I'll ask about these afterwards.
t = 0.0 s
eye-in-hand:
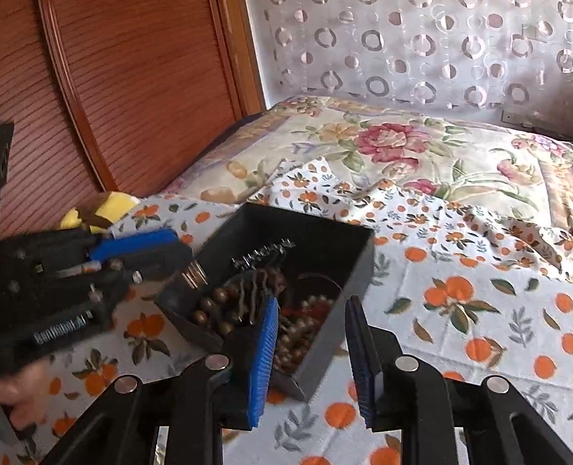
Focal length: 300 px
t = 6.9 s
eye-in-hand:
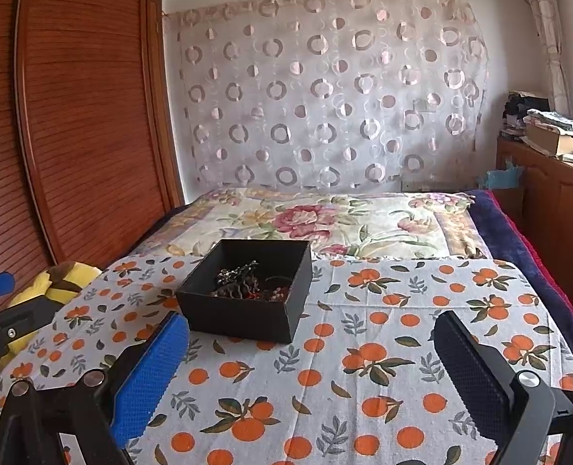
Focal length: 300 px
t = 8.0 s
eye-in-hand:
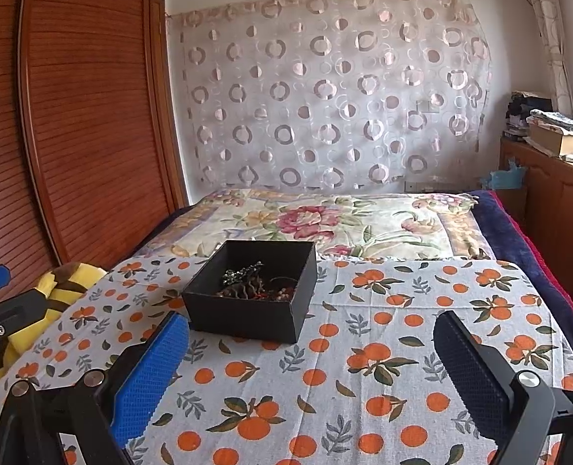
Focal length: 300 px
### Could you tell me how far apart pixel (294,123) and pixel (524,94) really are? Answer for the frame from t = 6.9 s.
167.9 centimetres

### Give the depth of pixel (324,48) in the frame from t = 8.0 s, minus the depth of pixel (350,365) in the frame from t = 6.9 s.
155.3 centimetres

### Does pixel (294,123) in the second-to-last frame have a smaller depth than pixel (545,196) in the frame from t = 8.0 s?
No

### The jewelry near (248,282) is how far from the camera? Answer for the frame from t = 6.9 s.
37.5 centimetres

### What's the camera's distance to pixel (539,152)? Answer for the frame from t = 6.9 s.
125.3 centimetres

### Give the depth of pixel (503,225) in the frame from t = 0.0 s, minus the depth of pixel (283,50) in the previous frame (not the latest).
-127.9 centimetres

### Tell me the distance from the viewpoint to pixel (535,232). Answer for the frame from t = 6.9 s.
134.0 centimetres

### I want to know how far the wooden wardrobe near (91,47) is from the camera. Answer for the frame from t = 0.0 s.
64.2 centimetres

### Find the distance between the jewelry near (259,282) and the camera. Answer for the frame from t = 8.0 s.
37.2 centimetres

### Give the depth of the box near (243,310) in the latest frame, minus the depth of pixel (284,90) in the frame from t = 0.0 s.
-186.9 centimetres

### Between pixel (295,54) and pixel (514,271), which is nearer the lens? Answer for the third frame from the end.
Pixel (514,271)

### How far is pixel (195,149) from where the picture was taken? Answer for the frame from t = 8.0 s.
234.7 centimetres

